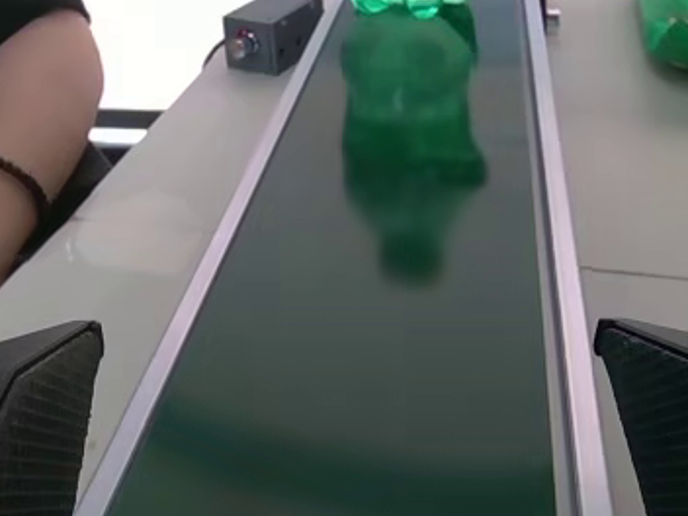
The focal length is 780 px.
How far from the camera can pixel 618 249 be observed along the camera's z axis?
0.312 m

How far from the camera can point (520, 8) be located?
1.150 feet

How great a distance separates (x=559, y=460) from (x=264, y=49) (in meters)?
0.383

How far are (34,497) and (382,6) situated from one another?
0.311m

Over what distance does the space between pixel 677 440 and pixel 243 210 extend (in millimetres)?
153

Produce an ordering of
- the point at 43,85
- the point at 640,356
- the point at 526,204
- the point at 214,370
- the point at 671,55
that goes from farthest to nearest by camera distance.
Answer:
the point at 43,85 > the point at 671,55 > the point at 526,204 > the point at 214,370 > the point at 640,356

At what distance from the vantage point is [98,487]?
142 mm

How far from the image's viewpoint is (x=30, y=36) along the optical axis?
1.652ft

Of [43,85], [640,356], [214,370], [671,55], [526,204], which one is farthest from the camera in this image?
[43,85]

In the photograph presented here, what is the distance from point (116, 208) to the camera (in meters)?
0.381

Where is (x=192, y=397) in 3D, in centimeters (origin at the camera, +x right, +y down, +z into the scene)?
(-3.2, 2.9, 16.0)

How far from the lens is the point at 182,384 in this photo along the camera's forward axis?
16.4cm

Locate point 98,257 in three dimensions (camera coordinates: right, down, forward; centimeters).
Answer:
(-11.2, 0.0, 34.6)

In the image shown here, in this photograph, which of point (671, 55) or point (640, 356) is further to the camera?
point (671, 55)

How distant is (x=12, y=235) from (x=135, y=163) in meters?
0.083

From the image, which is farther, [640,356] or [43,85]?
[43,85]

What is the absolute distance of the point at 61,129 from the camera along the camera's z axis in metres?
0.479

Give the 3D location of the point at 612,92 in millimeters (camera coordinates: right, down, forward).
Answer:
(139, -86, 418)

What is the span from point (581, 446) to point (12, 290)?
0.899 ft

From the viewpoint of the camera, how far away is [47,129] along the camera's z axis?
47.1 cm

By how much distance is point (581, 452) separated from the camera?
143 millimetres

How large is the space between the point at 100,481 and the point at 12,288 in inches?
8.87
